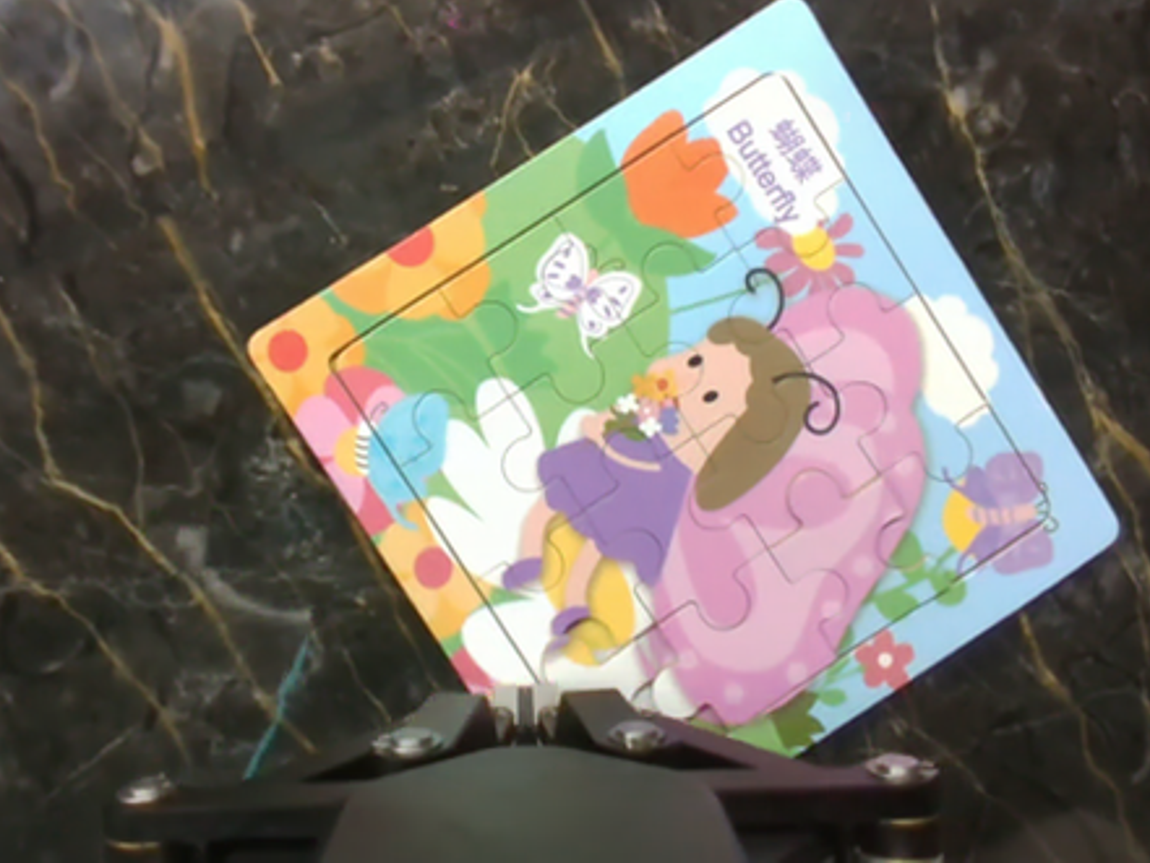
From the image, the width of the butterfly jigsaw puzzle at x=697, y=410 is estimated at 5.8 in.
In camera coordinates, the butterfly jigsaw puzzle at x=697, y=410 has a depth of 10.5 in.
